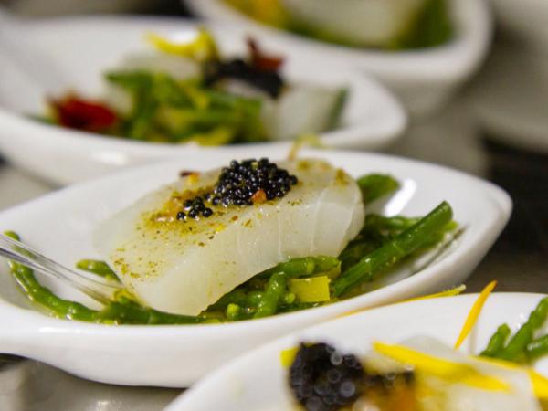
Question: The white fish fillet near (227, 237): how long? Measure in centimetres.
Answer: 4.5

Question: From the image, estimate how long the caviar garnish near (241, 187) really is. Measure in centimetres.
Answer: 2.1

